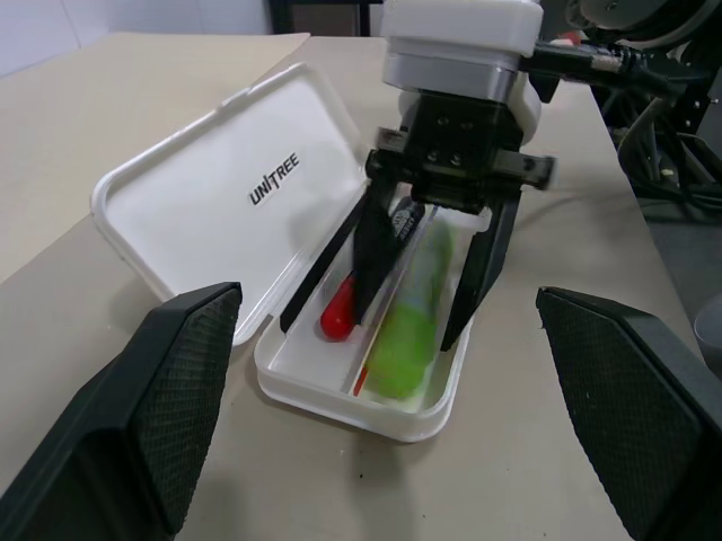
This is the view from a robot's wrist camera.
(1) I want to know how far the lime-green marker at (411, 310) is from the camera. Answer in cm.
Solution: 21.5 cm.
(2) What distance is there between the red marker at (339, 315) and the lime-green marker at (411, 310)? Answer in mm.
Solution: 35 mm.
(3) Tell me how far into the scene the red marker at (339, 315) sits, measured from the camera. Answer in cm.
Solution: 21.2 cm.
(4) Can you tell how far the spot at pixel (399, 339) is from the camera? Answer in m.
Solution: 0.202 m.
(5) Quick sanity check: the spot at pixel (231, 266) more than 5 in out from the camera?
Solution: Yep.
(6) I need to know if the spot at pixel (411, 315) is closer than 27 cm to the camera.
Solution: Yep.
